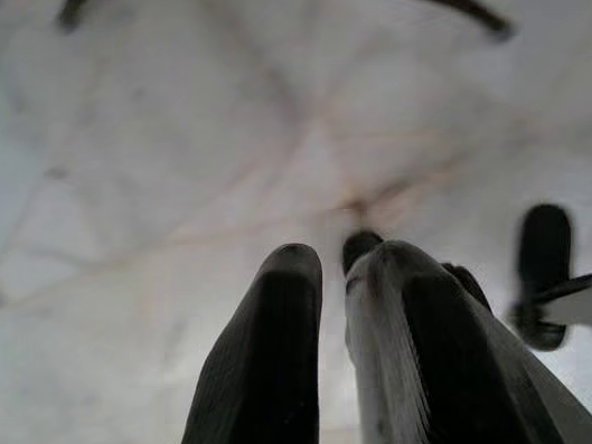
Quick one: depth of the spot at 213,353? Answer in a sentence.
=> Looking through the camera, the spot at 213,353 is about 7.2cm away.
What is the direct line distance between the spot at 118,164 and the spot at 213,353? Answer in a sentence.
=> The distance from the spot at 118,164 to the spot at 213,353 is 74.9cm.
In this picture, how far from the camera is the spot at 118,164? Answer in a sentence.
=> As far as I can tell, the spot at 118,164 is 75.8cm from the camera.
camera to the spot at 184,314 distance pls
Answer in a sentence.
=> In camera coordinates, the spot at 184,314 has a depth of 70.0cm.
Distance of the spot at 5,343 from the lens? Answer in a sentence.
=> The distance from the camera to the spot at 5,343 is 78.2cm.
